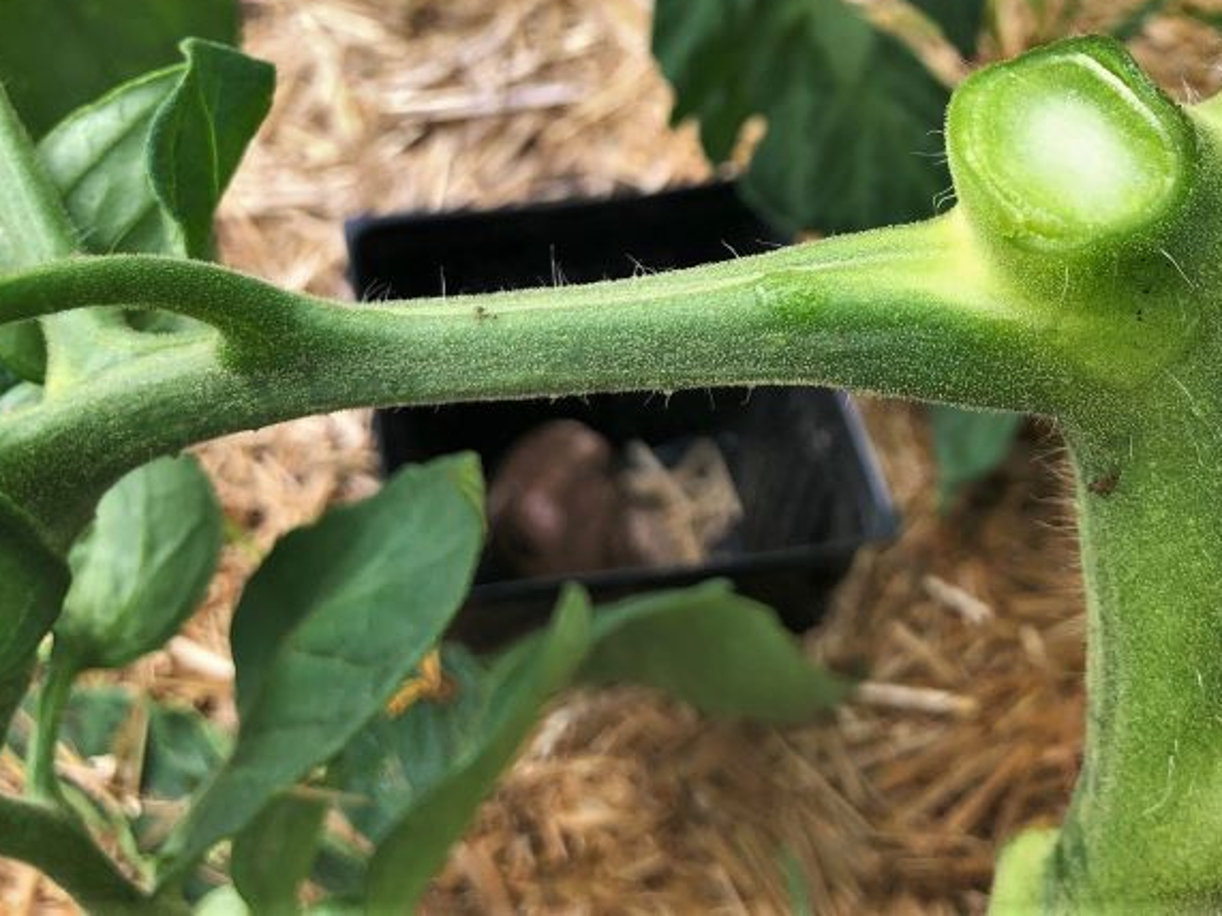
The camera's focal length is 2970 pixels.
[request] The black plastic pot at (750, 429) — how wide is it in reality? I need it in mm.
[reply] Around 112 mm
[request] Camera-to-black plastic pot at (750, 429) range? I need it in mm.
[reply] Around 567 mm
